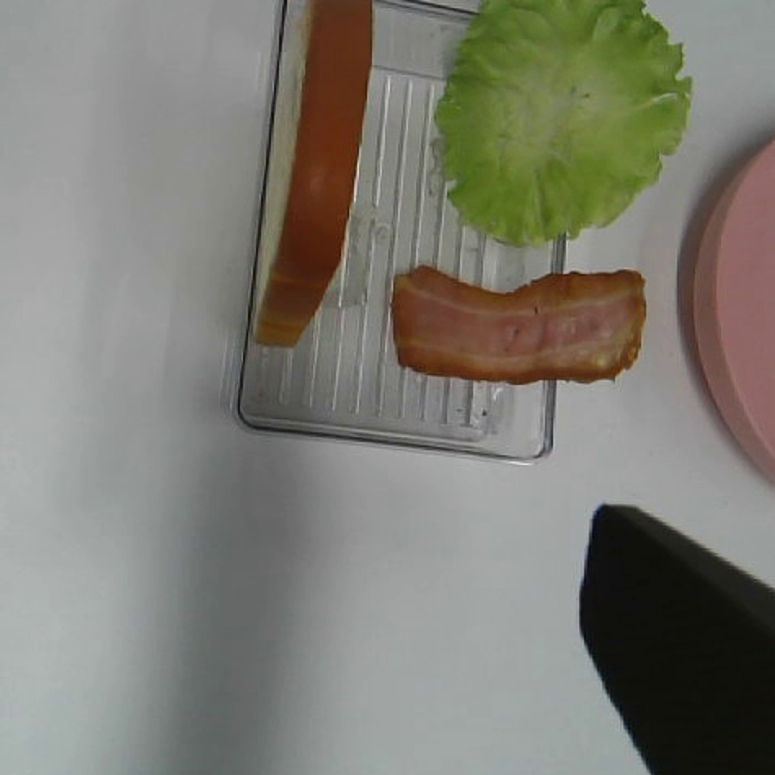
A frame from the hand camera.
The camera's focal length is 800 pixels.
[request] If the gripper must move toward the frilly green lettuce leaf, should it shift right or left in the camera image?
1: right
2: left
[reply] 1
[request] If the round pink plate located at (x=749, y=278) were knocked straight sideways toward the farther of the photo's left and right edges, which edge would it head for, left or right?
1: left
2: right
[reply] 1
